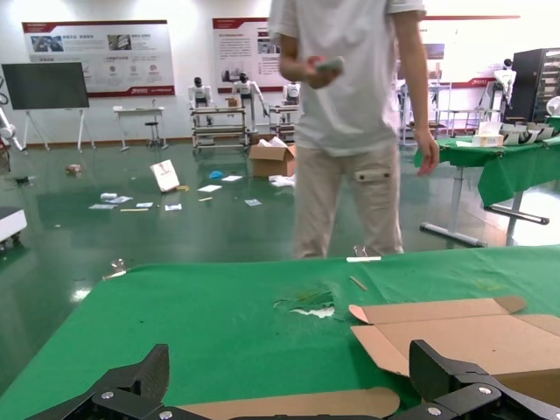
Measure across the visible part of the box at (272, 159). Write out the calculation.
Real size ≈ 37.8 cm
Edge pixels: (272, 147), (272, 175)
Size in pixels = 175 - 147 = 28 px
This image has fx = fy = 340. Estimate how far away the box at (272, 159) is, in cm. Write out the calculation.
Distance = focal length · real size / size in pixels = 340 · 37.8 / 28 = 459.0 cm
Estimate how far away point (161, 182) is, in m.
4.044
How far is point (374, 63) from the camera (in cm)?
111.0
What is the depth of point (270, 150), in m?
4.448
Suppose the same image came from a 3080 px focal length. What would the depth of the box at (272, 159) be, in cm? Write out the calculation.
Distance = focal length · real size / size in pixels = 3080 · 37.8 / 28 = 4158.0 cm
